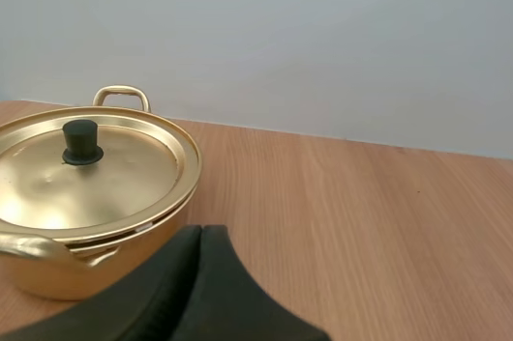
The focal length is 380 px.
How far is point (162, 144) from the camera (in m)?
0.314
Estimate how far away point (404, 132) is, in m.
0.493
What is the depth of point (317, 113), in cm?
48.6
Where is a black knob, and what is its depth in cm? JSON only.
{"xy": [81, 151], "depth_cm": 25.4}
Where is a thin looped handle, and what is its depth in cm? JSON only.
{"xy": [120, 89], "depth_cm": 36.4}
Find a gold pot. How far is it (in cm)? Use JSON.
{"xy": [74, 210], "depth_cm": 22.3}
